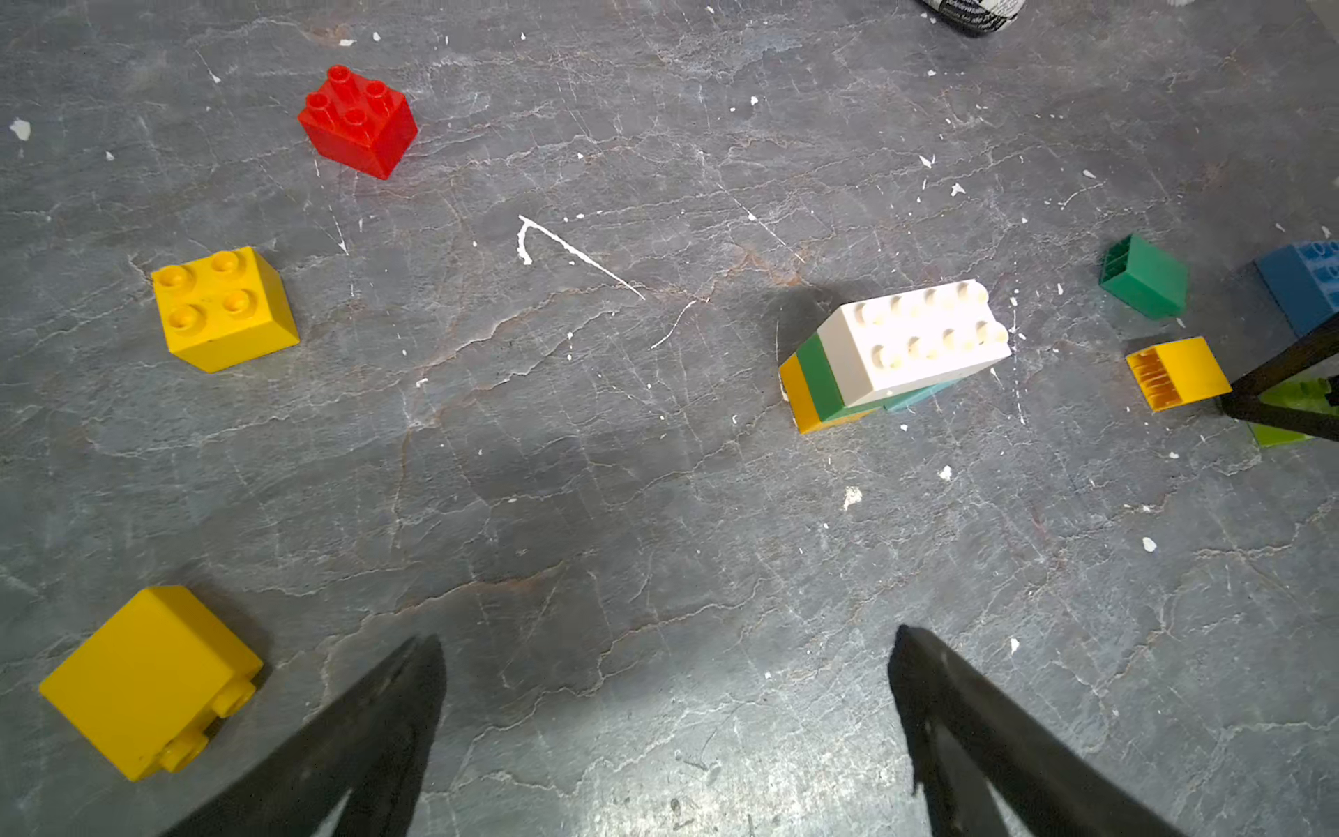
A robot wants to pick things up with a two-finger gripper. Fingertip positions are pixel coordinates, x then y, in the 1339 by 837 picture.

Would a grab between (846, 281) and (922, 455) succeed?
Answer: Yes

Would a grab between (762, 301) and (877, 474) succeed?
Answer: Yes

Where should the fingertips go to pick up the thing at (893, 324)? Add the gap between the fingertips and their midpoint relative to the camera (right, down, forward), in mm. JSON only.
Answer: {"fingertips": [[857, 283], [909, 451]], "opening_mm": 71, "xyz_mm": [90, -15, 196]}

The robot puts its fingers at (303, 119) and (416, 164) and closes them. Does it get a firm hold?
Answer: Yes

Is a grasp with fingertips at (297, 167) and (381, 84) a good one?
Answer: Yes

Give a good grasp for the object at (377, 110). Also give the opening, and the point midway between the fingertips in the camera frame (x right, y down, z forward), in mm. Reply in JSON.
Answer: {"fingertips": [[302, 176], [414, 90]], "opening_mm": 65, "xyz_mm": [-140, -115, 214]}

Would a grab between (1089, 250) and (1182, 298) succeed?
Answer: Yes

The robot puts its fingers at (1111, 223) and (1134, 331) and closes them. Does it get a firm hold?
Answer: Yes

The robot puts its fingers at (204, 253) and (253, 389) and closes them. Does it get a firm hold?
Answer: Yes

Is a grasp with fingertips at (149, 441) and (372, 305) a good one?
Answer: No

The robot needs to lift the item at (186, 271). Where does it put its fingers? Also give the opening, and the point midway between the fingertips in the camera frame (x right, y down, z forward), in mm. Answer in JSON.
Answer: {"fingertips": [[153, 342], [316, 292]], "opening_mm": 55, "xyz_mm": [-166, -30, 180]}

